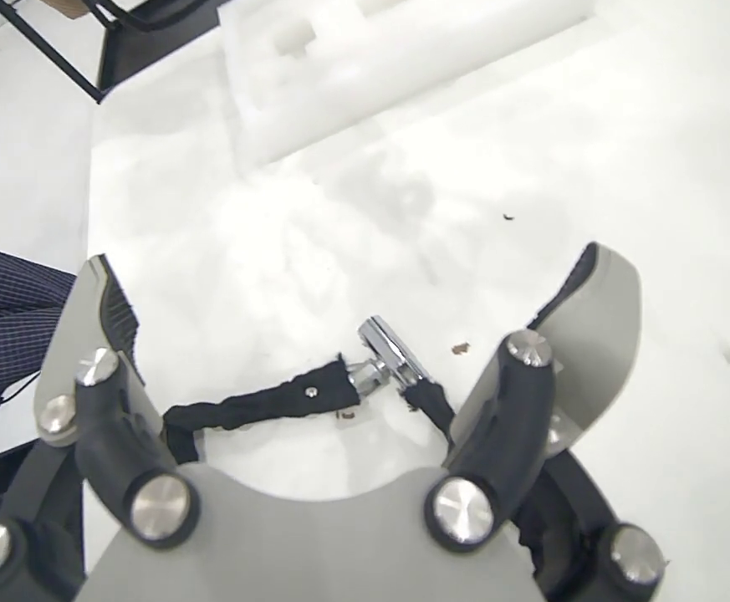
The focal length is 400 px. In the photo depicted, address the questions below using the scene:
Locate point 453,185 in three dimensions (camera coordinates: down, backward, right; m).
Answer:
(-0.085, -0.294, 0.063)

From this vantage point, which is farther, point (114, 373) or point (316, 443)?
point (316, 443)

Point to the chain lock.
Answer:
[260, 405]

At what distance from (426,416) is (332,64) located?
0.281 meters

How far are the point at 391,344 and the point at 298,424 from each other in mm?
79

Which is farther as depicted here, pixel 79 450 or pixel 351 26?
pixel 351 26

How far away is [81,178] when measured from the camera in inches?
58.75

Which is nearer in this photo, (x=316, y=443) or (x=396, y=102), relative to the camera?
(x=316, y=443)

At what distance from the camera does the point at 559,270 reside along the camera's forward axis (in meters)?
0.259

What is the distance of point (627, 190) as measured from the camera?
262 millimetres

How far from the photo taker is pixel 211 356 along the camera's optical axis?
0.993 ft

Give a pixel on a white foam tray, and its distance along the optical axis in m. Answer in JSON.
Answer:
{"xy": [410, 44], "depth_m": 0.291}

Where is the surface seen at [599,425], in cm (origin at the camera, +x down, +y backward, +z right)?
(6.5, -23.1, 12.2)

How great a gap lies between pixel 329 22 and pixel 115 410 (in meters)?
0.388

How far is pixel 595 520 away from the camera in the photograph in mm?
82

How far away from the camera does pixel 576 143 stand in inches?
11.01

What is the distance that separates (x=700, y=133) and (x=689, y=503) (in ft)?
0.726

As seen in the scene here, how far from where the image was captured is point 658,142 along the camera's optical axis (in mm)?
265

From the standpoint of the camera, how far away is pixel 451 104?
31.6 centimetres
